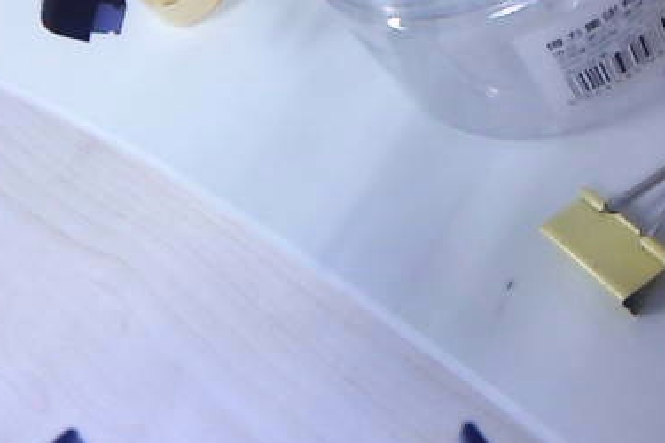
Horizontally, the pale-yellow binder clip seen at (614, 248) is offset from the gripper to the right.
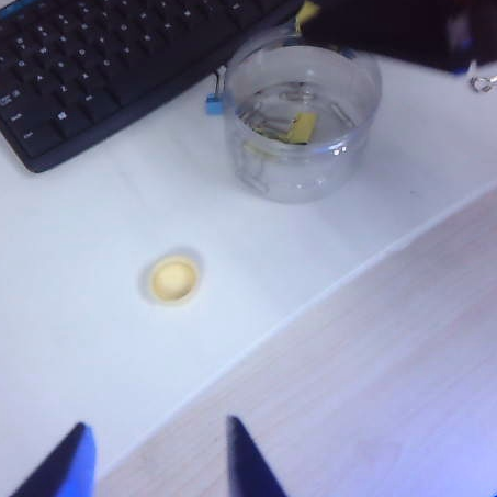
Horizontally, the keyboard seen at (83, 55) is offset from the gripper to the left.
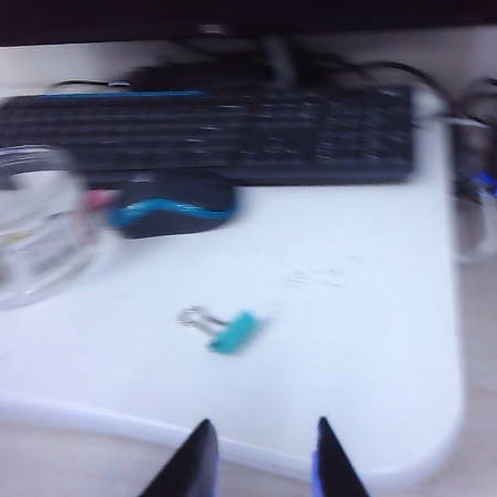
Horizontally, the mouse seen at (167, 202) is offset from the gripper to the left.
